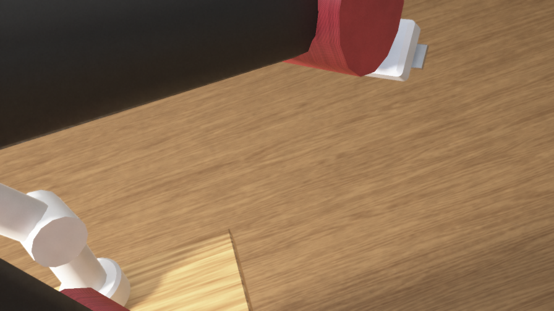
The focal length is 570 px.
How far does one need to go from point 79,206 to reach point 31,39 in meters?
1.907

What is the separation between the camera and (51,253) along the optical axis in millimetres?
548

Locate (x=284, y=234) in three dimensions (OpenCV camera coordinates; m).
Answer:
(0.023, 0.242, 1.718)

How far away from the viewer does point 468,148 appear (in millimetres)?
1820

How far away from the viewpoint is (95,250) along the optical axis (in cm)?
183.9

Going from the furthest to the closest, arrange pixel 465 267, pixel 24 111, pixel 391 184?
1. pixel 391 184
2. pixel 465 267
3. pixel 24 111

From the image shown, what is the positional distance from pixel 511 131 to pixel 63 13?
1.809m

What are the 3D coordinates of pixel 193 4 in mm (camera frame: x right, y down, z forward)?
(-44, -79, 296)

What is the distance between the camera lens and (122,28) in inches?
10.29

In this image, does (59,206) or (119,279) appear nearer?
(59,206)

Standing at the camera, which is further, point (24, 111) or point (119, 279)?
point (119, 279)

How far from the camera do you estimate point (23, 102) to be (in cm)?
23.0

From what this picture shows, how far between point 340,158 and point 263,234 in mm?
391

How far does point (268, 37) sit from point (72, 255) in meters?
0.340

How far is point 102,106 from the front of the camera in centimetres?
27.2

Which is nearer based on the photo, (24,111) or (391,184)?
(24,111)

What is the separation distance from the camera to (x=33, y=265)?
72.92 inches

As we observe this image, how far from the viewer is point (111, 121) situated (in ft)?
7.806

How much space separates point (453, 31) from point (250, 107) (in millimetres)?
897

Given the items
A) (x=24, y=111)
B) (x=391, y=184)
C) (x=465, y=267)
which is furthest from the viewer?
(x=391, y=184)

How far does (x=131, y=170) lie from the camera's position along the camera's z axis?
6.925 ft

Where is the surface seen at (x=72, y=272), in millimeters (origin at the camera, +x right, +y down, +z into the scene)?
(-212, 122, 586)

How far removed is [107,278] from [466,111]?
1.594 meters
